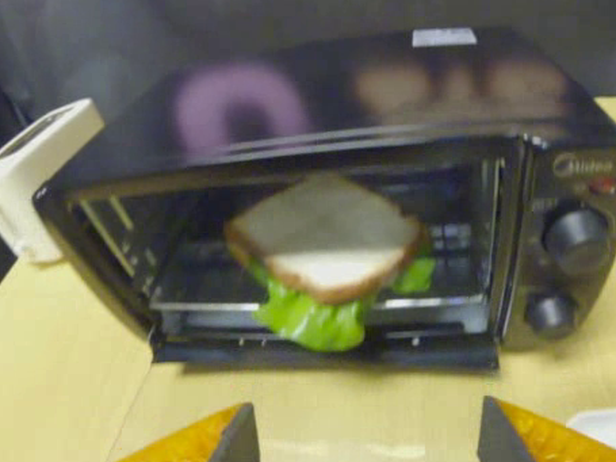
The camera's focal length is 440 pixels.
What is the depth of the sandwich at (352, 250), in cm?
28.9
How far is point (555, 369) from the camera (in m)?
0.301
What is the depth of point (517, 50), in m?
0.277
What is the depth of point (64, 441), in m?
0.283
